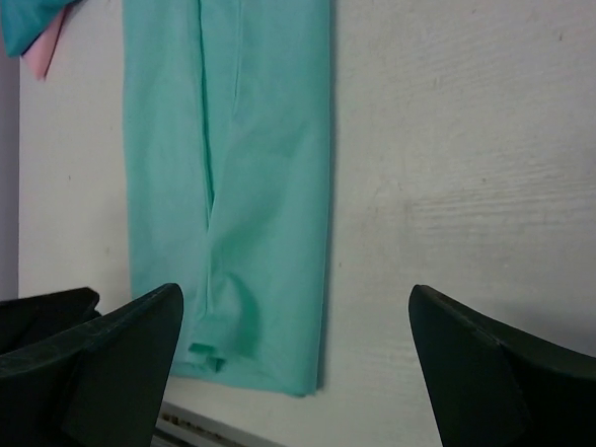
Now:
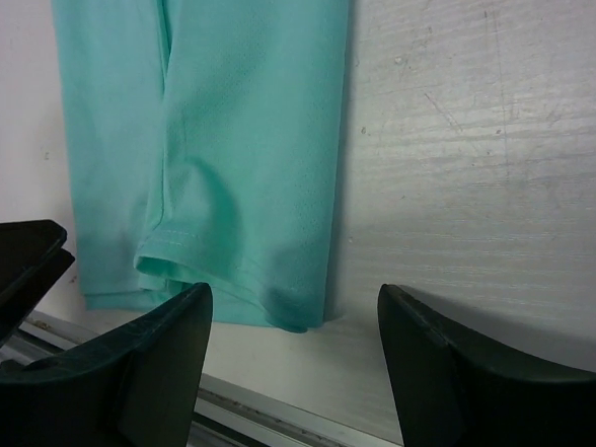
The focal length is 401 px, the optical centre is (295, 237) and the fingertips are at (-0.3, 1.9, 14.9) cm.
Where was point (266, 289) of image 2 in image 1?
[277, 365]
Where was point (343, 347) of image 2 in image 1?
[331, 408]
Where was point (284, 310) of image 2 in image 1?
[290, 381]
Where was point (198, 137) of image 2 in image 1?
[232, 259]
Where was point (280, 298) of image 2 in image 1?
[287, 372]
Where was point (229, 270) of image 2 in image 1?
[252, 351]
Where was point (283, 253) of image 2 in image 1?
[289, 342]
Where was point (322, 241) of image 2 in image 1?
[315, 335]
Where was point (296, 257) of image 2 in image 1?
[297, 345]
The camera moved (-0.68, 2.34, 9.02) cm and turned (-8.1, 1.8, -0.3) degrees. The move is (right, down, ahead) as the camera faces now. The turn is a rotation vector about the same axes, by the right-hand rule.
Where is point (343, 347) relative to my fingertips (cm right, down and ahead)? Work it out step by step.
In image 1: (331, 408)
Lens distortion: small
With the camera's turn undone = (331, 408) rotated by (8.1, -1.8, 0.3) degrees = (316, 344)
Shift in x = 316 - 343 = -27 px
Pixels from centre = 316 - 295 = 21 px
Depth = (focal length * move right - pixels from centre * move ahead) / shift = (401 * (-0.68) - 21 * 9.02) / (-27) = (-272.68 - 189.42) / (-27) = -462.1 / (-27) = 17.1 cm
Right of the camera = (x - centre x) * depth / focal length = (343 - 295) * 17.1 / 401 = 2.0 cm
Down from the camera = (y - centre y) * depth / focal length = (347 - 237) * 17.1 / 401 = 4.7 cm
From the fingertips = (right, down, depth) - fingertips = (2.0, 4.7, 17.1) - (-0.3, 1.9, 14.9) = (2.3, 2.8, 2.2) cm
Would closing now pinch that exact spot? no
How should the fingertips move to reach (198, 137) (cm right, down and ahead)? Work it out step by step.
In image 1: (232, 259)
Lens distortion: small
With the camera's turn undone = (232, 259) rotated by (8.1, -1.8, 0.3) degrees = (219, 202)
Shift in y = 202 - 137 = 65 px
Pixels from centre = 202 - 237 = -35 px
Depth = (focal length * move down - pixels from centre * move ahead) / shift = (401 * 2.34 - (-35) * 9.02) / 65 = (938.34 - (-315.7)) / 65 = 1254.04 / 65 = 19.3 cm
Right of the camera = (x - centre x) * depth / focal length = (198 - 295) * 19.3 / 401 = -4.7 cm
Down from the camera = (y - centre y) * depth / focal length = (137 - 237) * 19.3 / 401 = -4.8 cm
From the fingertips = (right, down, depth) - fingertips = (-4.7, -4.8, 19.3) - (-0.3, 1.9, 14.9) = (-4.4, -6.7, 4.4) cm
Would closing now pinch that exact spot? no
